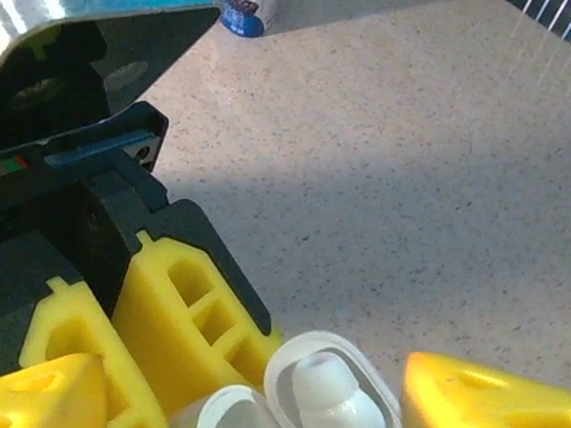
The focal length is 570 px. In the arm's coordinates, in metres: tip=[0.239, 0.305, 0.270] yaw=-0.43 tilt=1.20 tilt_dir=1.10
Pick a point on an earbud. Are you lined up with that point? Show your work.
Earbud: at (345, 425)
Where the gripper would land, going straight down: (245, 424)
Offset right in the image ≈ 0.019 m
Offset up in the image ≈ -0.001 m
Image right, in the arm's axes = (cos(yaw), sin(yaw)) = (cos(-0.43), sin(-0.43)) = (0.909, -0.417)
Image up, in the arm's axes = (-sin(yaw), cos(yaw)) = (0.417, 0.909)
Move = offset right × image right + offset up × image up = 0.019 × (0.909, -0.417) + (-0.001) × (0.417, 0.909) = (0.017, -0.009) m
New position = tip + move = (0.239, 0.305) + (0.017, -0.009) = (0.256, 0.296) m
Length of the move = √(0.017² + (-0.009)²) = 0.019 m
Lined up (within 0.02 m)? 0.019 < 0.02, so yes
